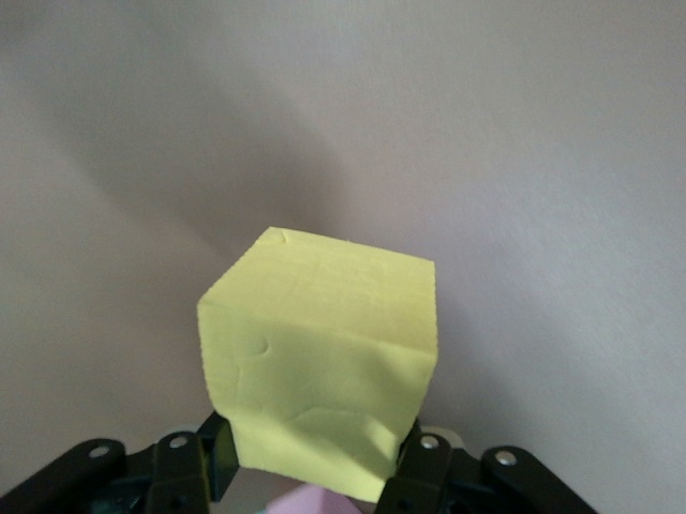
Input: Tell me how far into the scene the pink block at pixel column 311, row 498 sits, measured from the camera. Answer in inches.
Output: ~11.9 in.
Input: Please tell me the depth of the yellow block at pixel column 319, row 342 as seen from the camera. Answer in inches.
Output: ~4.1 in.
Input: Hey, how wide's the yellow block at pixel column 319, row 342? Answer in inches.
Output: ~2.4 in.
